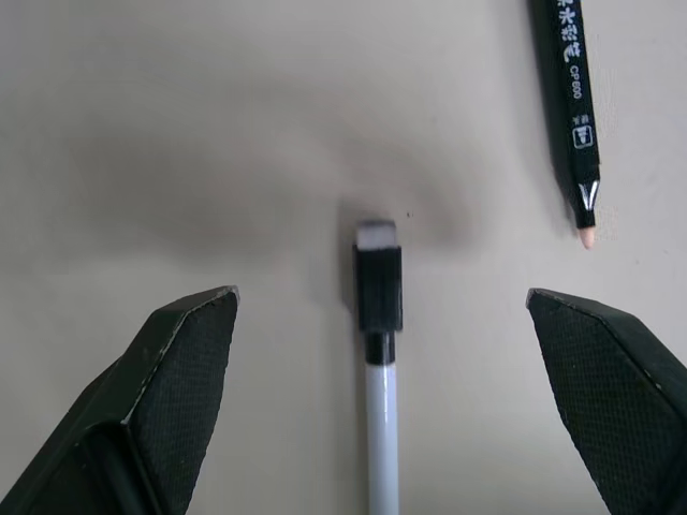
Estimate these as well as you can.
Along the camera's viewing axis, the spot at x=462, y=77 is 11.7 cm out.
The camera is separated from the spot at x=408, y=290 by 12.8 cm.
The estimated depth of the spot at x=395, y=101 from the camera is 11.8 cm.
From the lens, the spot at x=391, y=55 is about 11.5 cm away.
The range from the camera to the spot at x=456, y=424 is 13.6 cm.
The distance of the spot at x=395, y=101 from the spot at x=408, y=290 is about 5.6 cm.
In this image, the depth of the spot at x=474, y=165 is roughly 12.2 cm.
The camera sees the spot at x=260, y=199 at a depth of 12.2 cm.
